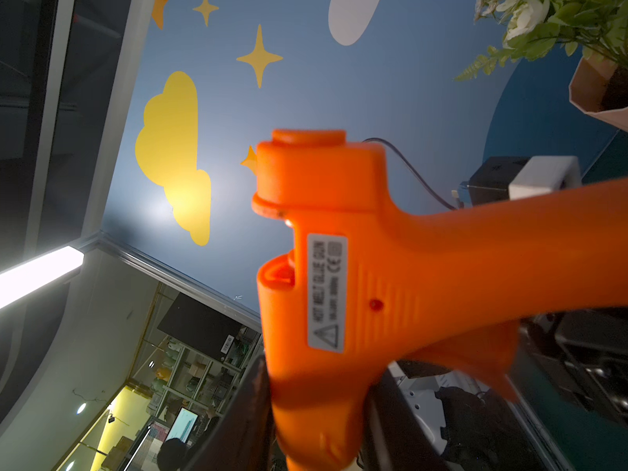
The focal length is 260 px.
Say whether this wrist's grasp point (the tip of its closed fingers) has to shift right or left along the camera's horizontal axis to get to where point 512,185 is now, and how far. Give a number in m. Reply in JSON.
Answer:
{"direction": "right", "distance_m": 0.115}

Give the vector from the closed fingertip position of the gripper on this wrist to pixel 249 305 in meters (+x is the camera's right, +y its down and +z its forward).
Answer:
(-0.188, 0.143, 0.678)

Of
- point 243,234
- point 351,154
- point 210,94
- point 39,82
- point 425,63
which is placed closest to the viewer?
point 351,154

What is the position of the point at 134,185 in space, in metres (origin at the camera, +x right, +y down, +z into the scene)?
(-0.486, -0.127, 0.694)

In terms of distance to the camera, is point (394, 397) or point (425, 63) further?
point (425, 63)

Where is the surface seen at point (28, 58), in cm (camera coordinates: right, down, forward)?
(-171.4, -98.4, 148.5)

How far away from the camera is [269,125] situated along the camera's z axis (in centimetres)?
60.3

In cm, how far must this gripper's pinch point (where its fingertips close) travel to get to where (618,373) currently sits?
16.2

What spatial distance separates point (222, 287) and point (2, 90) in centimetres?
194.6

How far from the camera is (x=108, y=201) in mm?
720

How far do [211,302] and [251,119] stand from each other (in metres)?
0.482

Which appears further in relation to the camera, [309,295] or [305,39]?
[305,39]

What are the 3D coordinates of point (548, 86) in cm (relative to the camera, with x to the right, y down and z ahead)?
(45.3, -26.8, 50.9)

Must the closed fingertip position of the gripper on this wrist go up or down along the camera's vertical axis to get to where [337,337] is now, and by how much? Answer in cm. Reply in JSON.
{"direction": "up", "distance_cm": 2.2}

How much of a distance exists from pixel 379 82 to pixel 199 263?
63.0cm

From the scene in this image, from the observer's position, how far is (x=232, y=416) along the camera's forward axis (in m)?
0.066

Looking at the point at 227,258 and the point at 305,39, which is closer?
the point at 305,39

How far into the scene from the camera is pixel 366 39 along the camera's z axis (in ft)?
1.732

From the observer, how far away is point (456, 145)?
572 mm

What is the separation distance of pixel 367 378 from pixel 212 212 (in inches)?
27.01

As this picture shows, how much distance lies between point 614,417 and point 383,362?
16.7 centimetres

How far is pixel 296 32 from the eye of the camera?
1.757 ft

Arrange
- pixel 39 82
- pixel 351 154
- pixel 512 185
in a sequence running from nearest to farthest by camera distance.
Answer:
pixel 351 154
pixel 512 185
pixel 39 82

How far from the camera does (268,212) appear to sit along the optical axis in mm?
66

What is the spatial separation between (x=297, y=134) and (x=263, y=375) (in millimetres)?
65

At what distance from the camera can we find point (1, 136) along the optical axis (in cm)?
157.0

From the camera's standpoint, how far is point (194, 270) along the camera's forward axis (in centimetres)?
75.8
